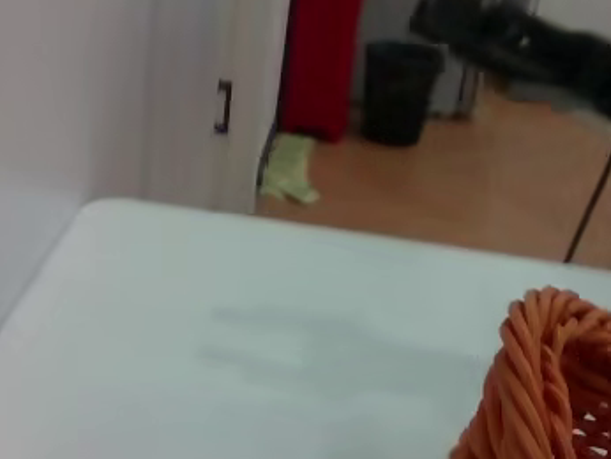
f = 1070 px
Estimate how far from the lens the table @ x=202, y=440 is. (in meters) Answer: 0.551 metres.
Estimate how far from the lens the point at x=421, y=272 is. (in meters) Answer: 0.759 metres.
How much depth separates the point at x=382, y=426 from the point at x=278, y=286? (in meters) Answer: 0.129 metres.
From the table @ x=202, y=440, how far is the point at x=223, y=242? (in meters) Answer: 0.234 metres.
